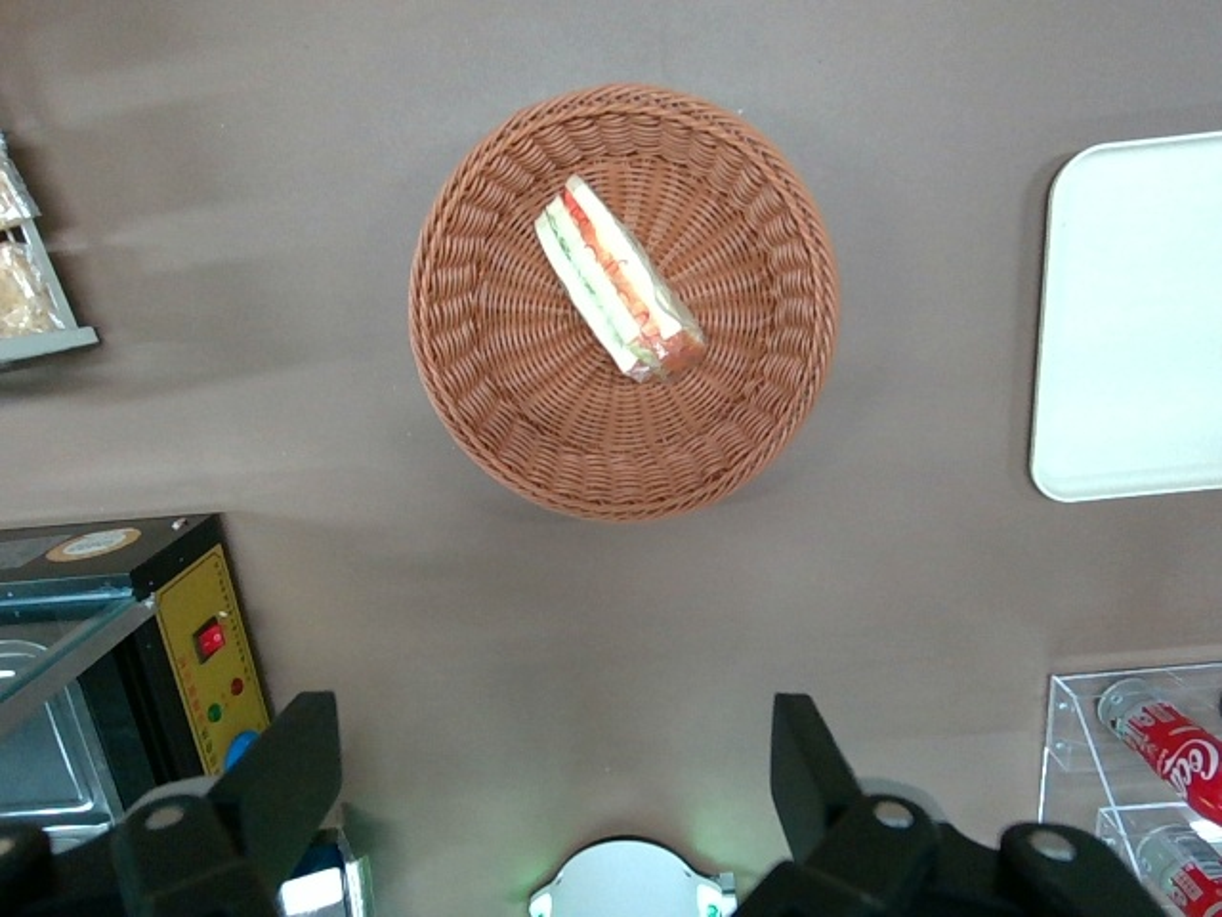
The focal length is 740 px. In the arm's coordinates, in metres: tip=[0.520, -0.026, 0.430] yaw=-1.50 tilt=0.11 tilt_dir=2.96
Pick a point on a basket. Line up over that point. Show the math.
Basket: pixel (499, 383)
Spot straight below the gripper: (611, 391)
Gap right in the image ≈ -0.085 m
Gap up in the image ≈ 0.007 m
Image right, in the arm's axes = (cos(yaw), sin(yaw)) = (cos(-1.50), sin(-1.50)) = (0.071, -0.997)
Image up, in the arm's axes = (-sin(yaw), cos(yaw)) = (0.997, 0.071)
Move = gap right · image right + gap up · image up = -0.085 · (0.071, -0.997) + 0.007 · (0.997, 0.071) = (0.001, 0.085) m
Target = tip + move = (0.520, -0.026) + (0.001, 0.085) = (0.521, 0.059) m
Length of the move = √(0.001² + 0.085²) = 0.085 m
Lined up before the move (within 0.02 m)? 0.085 ≥ 0.02, so no
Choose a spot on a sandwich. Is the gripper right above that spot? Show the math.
Sandwich: pixel (615, 279)
Spot straight below the gripper: (611, 391)
Gap right in the image ≈ 0.006 m
Gap up in the image ≈ 0.085 m
Image right, in the arm's axes = (cos(yaw), sin(yaw)) = (cos(-1.50), sin(-1.50)) = (0.071, -0.997)
Image up, in the arm's axes = (-sin(yaw), cos(yaw)) = (0.997, 0.071)
Move = gap right · image right + gap up · image up = 0.006 · (0.071, -0.997) + 0.085 · (0.997, 0.071) = (0.085, 0.000) m
Target = tip + move = (0.520, -0.026) + (0.085, 0.000) = (0.605, -0.026) m
Length of the move = √(0.085² + 0.000²) = 0.085 m
Lined up (within 0.02 m)? 0.085 ≥ 0.02, so no
